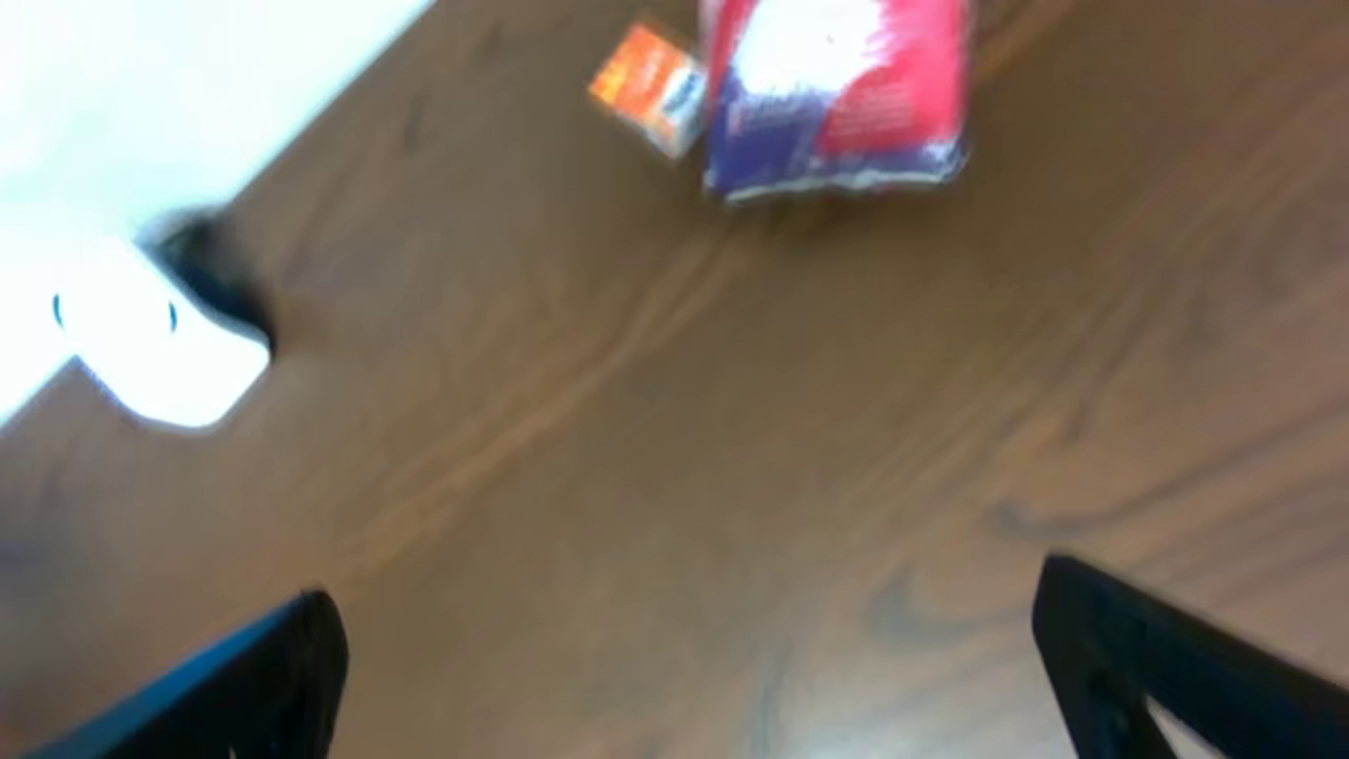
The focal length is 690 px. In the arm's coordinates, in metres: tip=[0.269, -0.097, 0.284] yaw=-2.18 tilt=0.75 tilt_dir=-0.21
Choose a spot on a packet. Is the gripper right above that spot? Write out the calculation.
Packet: pixel (835, 72)
Where the gripper would land: (854, 572)
Offset right in the picture ≈ 0.014 m, after correcting for the viewing angle (in raw pixels, the point is left of the landing spot)
Offset up in the picture ≈ 0.230 m
Picture right, in the arm's axes = (cos(yaw), sin(yaw)) = (cos(-2.18), sin(-2.18)) = (-0.572, -0.820)
Picture up, in the arm's axes = (-sin(yaw), cos(yaw)) = (0.820, -0.572)
Move = offset right × picture right + offset up × picture up = 0.014 × (-0.572, -0.820) + 0.230 × (0.820, -0.572) = (0.181, -0.143) m
New position = tip + move = (0.269, -0.097) + (0.181, -0.143) = (0.450, -0.240) m
Distance to move = √(0.181² + (-0.143)²) = 0.231 m
Lined up (within 0.02 m)? 0.231 ≥ 0.02, so no
